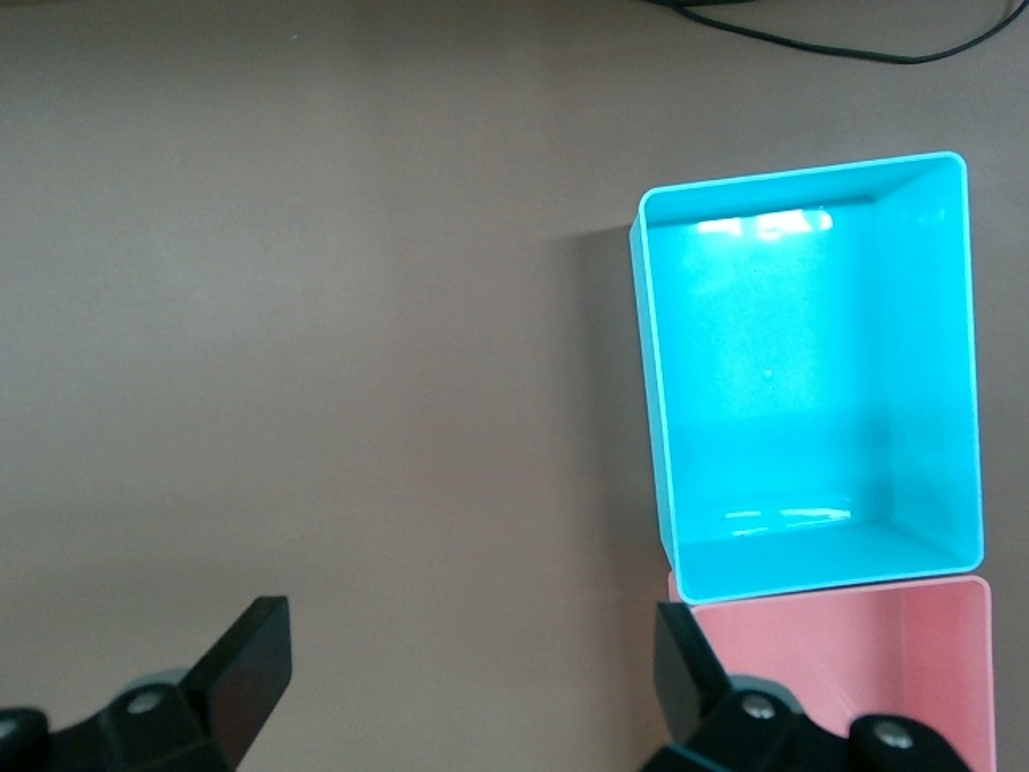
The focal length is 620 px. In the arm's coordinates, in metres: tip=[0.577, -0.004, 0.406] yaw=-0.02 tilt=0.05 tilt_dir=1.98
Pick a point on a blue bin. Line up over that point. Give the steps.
Blue bin: at (660, 404)
Where the gripper would land: (511, 420)
Gap right in the image ≈ 0.117 m
Gap up in the image ≈ 0.023 m
Image right, in the arm's axes = (cos(yaw), sin(yaw)) = (cos(-0.02), sin(-0.02)) = (1.000, -0.020)
Image up, in the arm's axes = (-sin(yaw), cos(yaw)) = (0.020, 1.000)
Move = gap right × image right + gap up × image up = 0.117 × (1.000, -0.020) + 0.023 × (0.020, 1.000) = (0.117, 0.021) m
Target = tip + move = (0.577, -0.004) + (0.117, 0.021) = (0.694, 0.017) m
Distance to move = √(0.117² + 0.021²) = 0.119 m
Already lined up (within 0.02 m)? 0.119 ≥ 0.02, so no
